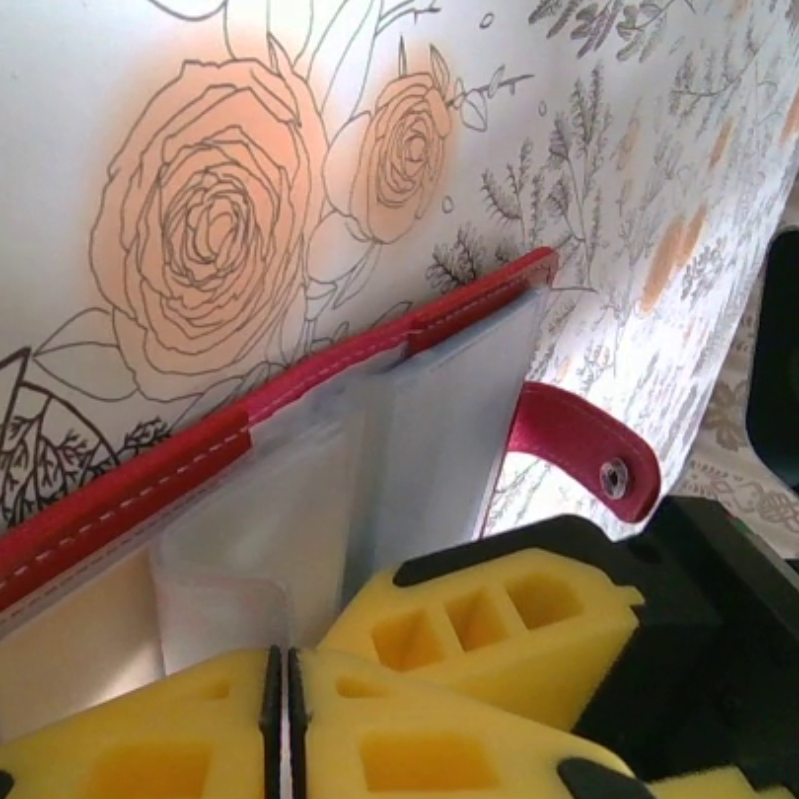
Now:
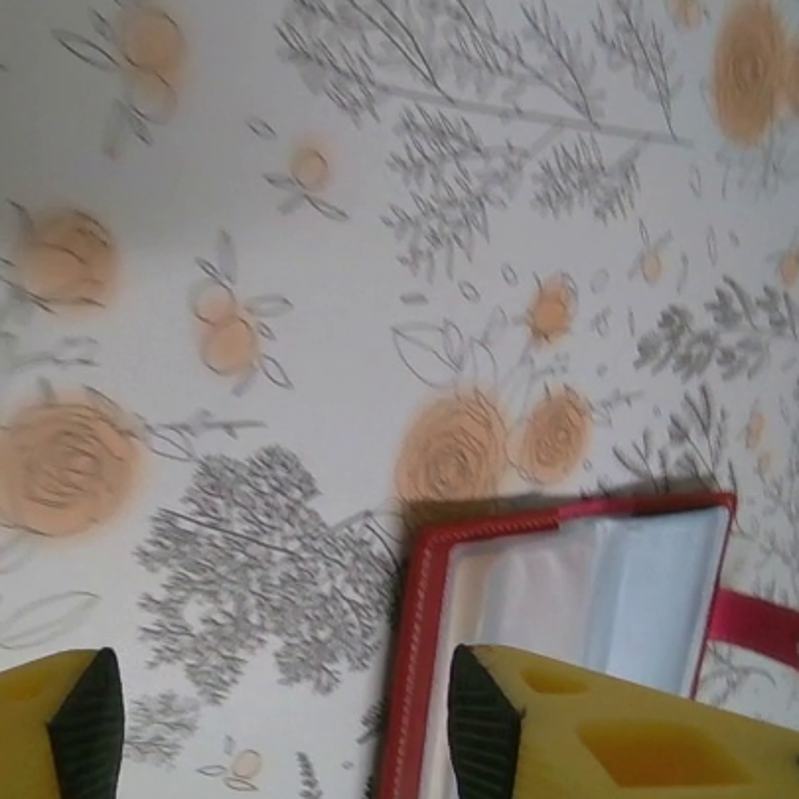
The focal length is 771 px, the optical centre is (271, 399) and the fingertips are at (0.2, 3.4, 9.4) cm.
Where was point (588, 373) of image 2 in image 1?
[468, 25]
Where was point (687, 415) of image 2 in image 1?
[573, 118]
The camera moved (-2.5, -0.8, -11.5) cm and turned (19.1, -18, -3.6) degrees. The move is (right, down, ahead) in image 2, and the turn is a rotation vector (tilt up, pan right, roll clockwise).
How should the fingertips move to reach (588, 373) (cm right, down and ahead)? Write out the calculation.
In image 1: (468, 25)
Lens distortion: small
Corrected for the turn = (468, 25) rotated by (-19.1, 18, 3.6) degrees = (741, 300)
Disparity in x = 741 - 588 = 153 px
Pixels from centre = 741 - 271 = 470 px
Depth = (focal length · move right - pixels from centre · move ahead) / disparity = (771 · (-2.5) - 470 · (-11.5)) / 153 = (-1927.5 - (-5405)) / 153 = 3477.5 / 153 = 22.7 cm
Right of the camera = (x - centre x) · depth / focal length = (588 - 271) · 22.7 / 771 = 9.3 cm
Down from the camera = (y - centre y) · depth / focal length = (373 - 399) · 22.7 / 771 = -0.8 cm
From the fingertips = (right, down, depth) - fingertips = (9.3, -0.8, 22.7) - (0.2, 3.4, 9.4) = (9.1, -4.2, 13.3) cm
Would the fingertips close on that exact spot? no
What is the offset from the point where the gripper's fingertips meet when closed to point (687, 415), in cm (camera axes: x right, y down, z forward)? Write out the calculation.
In image 1: (573, 118)
Lens distortion: small
Corrected for the turn = (573, 118) rotated by (-19.1, 18, 3.6) degrees = (884, 391)
Disparity in x = 884 - 687 = 197 px
Pixels from centre = 884 - 271 = 613 px
Depth = (focal length · move right - pixels from centre · move ahead) / disparity = (771 · (-2.5) - 613 · (-11.5)) / 197 = (-1927.5 - (-7049.5)) / 197 = 5122 / 197 = 26.0 cm
Right of the camera ≈ 14.2 cm
Down from the camera ≈ 0.5 cm
From the fingertips = (right, down, depth) - fingertips = (14.2, 0.5, 26.0) - (0.2, 3.4, 9.4) = (14.0, -2.9, 16.6) cm
Would the fingertips close on that exact spot? no
